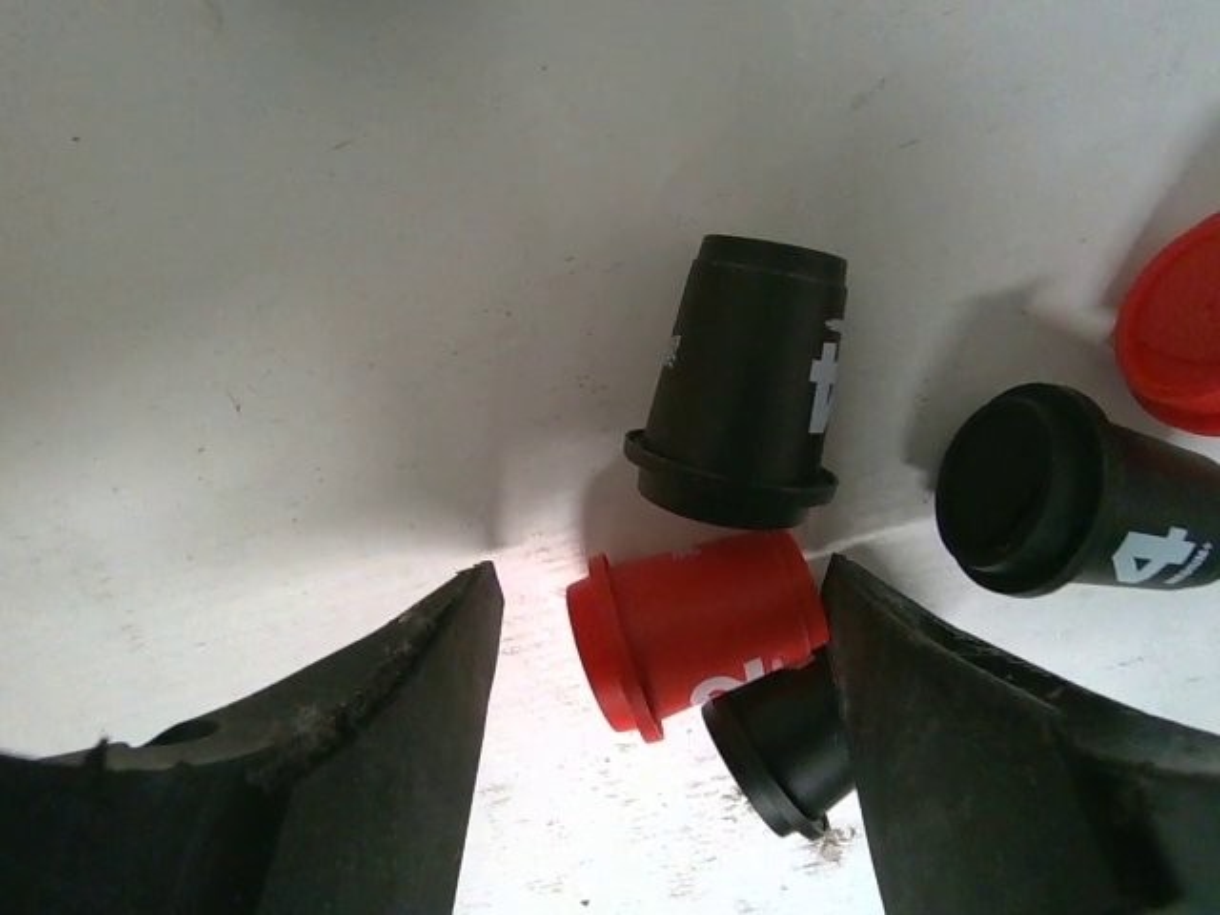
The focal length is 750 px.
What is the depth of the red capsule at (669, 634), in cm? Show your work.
True span ≈ 4.3 cm
Edge pixels: (581, 664), (815, 586)
Span in the image = sqrt((815 - 581)^2 + (664 - 586)^2) = 247 px
Depth = focal length * true span / span in the image = 750 * 4.3 / 247 = 13.1 cm
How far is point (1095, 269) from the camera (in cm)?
12.7
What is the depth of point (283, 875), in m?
0.062
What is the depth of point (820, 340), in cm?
11.2
